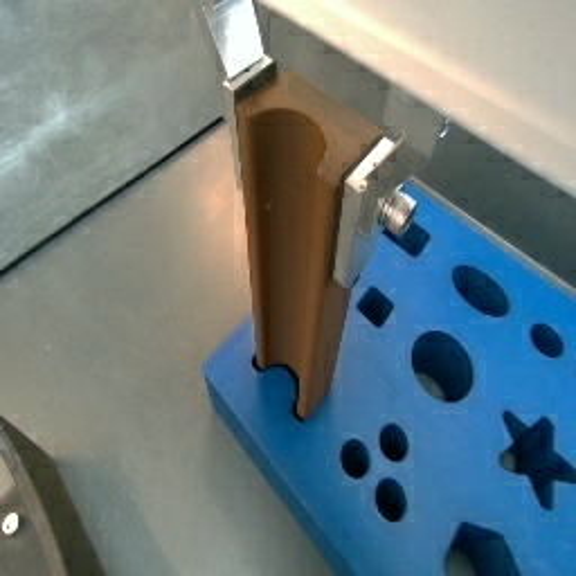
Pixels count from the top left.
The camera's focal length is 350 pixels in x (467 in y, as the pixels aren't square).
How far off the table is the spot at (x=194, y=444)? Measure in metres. 0.000 meters
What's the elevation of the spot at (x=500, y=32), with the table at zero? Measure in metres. 0.239 meters
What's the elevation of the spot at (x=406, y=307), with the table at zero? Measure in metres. 0.048 meters
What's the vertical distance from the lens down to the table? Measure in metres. 0.270 meters
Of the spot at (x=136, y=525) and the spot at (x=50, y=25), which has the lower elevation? the spot at (x=136, y=525)
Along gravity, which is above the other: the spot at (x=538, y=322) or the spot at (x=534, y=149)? the spot at (x=534, y=149)
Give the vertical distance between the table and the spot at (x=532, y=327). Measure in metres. 0.046 meters
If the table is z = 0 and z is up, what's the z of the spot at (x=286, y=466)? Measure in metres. 0.049 meters
